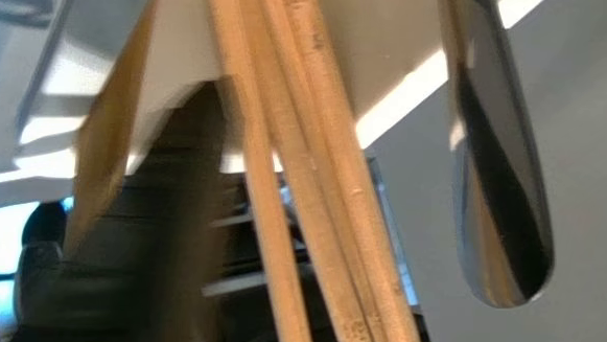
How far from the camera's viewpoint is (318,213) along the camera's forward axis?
0.540ft

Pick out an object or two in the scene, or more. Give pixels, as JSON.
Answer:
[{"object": "spoon", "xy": [497, 185]}]

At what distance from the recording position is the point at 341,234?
0.546 feet

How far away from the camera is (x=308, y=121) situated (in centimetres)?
16.6

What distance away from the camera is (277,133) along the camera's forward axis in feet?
0.538

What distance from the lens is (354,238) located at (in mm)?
168

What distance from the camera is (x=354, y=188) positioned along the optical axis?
0.165 m

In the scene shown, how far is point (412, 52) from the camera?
0.154 m

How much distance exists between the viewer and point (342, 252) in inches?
6.54
